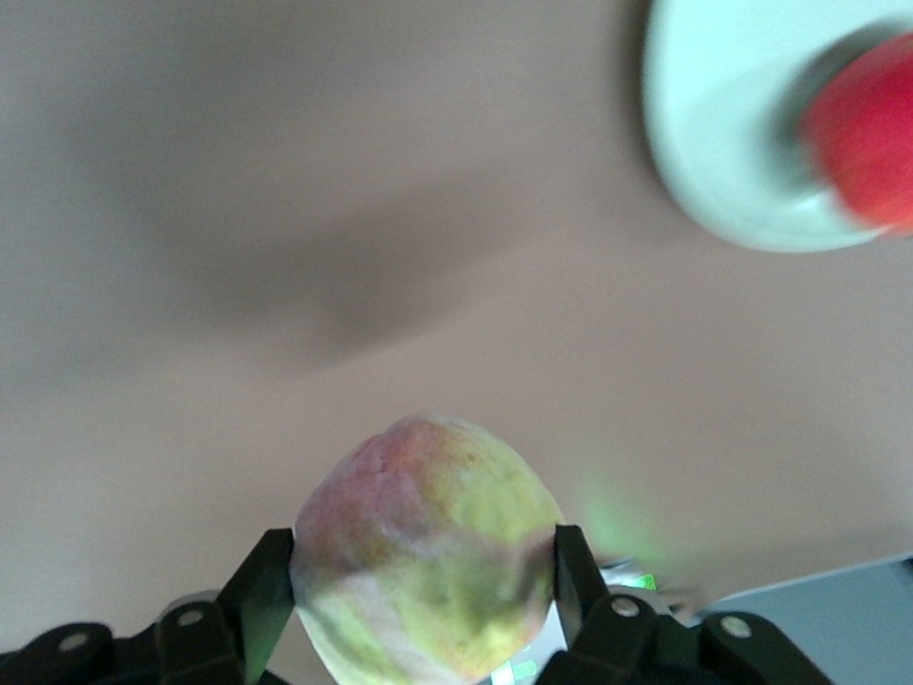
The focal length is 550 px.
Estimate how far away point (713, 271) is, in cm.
32.6
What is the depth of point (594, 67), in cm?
23.6
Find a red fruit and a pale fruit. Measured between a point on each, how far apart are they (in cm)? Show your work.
Red fruit: at (868, 134), depth ≈ 22.5 cm
Pale fruit: at (425, 558), depth ≈ 11.5 cm
Offset across the image ≈ 21.9 cm
Depth offset = 22.5 - 11.5 = 11.0 cm
Distance = √(offset across the image² + depth offset²) = √(21.9² + 11.0²) = 24.5 cm
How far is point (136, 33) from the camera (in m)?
0.207
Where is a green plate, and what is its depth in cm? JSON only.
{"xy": [728, 130], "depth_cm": 25.7}
